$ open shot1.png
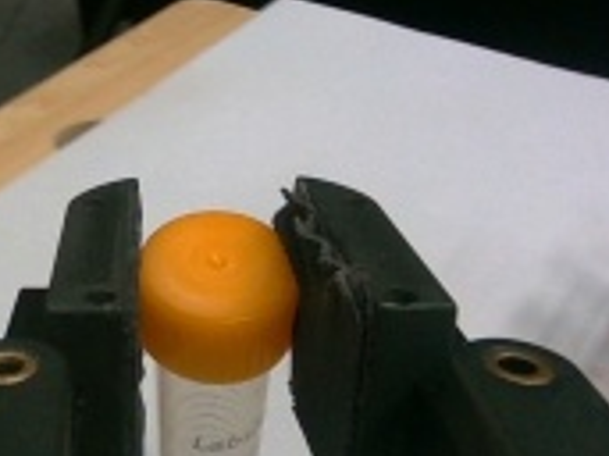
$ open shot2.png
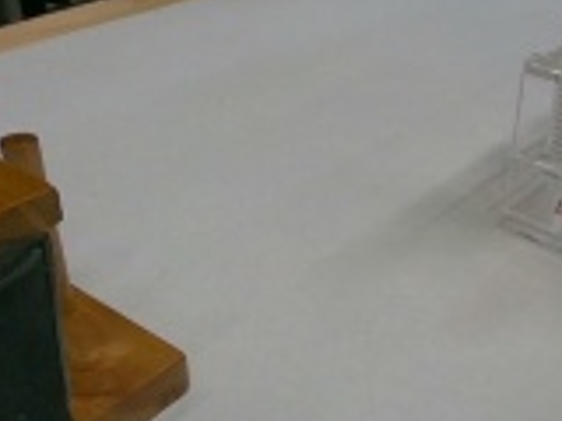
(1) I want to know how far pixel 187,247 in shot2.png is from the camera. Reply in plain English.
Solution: Pixel 187,247 in shot2.png lies at roughly 11.9 inches from the camera.
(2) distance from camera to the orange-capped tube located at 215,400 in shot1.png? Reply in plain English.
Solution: The orange-capped tube located at 215,400 in shot1.png appears at a camera distance of 3.7 inches.
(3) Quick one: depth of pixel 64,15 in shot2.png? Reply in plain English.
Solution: The z-distance from the camera to pixel 64,15 in shot2.png is 23.7 inches.
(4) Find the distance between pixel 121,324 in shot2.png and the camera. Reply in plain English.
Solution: Relative to the camera, pixel 121,324 in shot2.png sits at a depth of 9.5 inches.
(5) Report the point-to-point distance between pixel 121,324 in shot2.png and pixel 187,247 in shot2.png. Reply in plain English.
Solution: Straight-line distance, pixel 121,324 in shot2.png to pixel 187,247 in shot2.png: 2.6 inches.
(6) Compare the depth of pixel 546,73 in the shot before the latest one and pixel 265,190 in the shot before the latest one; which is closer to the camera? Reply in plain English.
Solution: Between pixel 265,190 in the shot before the latest one and pixel 546,73 in the shot before the latest one, the nearer to the camera turns out to be pixel 265,190 in the shot before the latest one.
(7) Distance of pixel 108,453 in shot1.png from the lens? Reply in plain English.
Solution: The distance between the camera and pixel 108,453 in shot1.png comes out to 3.0 inches.
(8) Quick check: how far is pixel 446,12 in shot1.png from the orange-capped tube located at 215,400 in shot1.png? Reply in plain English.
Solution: Going straight from pixel 446,12 in shot1.png to the orange-capped tube located at 215,400 in shot1.png covers 43.4 inches.
